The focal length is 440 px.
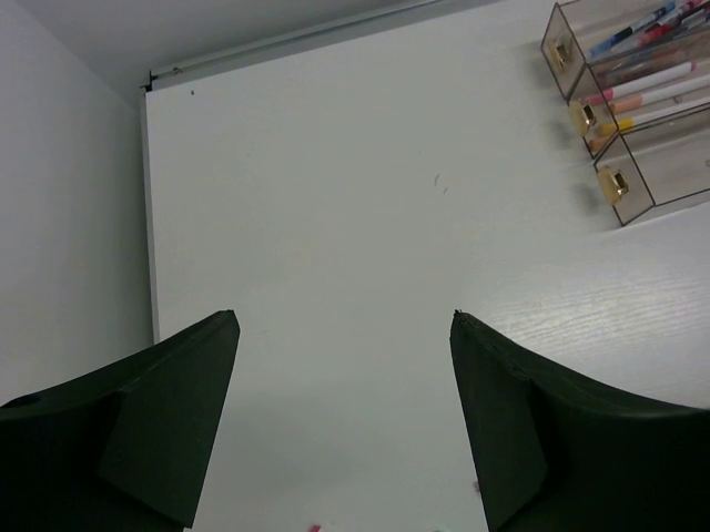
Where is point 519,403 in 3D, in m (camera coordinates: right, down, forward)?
(0.032, 0.027, 0.086)

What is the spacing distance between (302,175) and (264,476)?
338 millimetres

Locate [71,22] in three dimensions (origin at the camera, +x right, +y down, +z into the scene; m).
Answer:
(-0.372, -0.315, 0.556)

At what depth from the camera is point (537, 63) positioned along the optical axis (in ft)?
1.69

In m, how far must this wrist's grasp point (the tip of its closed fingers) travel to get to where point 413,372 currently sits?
0.33

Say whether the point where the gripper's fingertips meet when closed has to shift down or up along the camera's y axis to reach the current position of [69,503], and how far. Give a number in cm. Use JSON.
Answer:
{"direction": "down", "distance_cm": 1.8}

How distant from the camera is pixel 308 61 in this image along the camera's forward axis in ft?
1.84

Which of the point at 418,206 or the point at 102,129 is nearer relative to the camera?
the point at 418,206

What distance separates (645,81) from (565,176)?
140 millimetres

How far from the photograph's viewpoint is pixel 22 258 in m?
0.45

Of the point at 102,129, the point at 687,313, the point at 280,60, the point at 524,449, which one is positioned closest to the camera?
the point at 524,449

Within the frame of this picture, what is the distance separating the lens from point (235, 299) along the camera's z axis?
501 mm

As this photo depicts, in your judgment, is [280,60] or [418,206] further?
[280,60]

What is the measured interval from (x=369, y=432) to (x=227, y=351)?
1.121 ft

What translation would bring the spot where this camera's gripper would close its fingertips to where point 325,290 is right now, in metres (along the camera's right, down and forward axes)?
(-0.031, 0.009, 0.339)

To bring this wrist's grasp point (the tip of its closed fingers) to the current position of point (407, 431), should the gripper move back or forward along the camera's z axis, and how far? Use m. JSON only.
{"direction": "forward", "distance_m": 0.292}

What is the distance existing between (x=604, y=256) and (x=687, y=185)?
119 millimetres

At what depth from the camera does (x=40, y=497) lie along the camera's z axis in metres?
0.06

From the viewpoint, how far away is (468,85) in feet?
1.71

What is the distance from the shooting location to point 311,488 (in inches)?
17.39

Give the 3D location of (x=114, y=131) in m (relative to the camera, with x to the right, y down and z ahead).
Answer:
(-0.372, -0.206, 0.655)

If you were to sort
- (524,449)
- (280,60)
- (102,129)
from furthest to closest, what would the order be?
(102,129) > (280,60) > (524,449)

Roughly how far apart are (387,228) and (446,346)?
5.70 inches

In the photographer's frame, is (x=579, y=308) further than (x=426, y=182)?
No

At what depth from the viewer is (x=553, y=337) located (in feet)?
1.45

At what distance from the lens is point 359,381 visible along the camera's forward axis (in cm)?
46.0
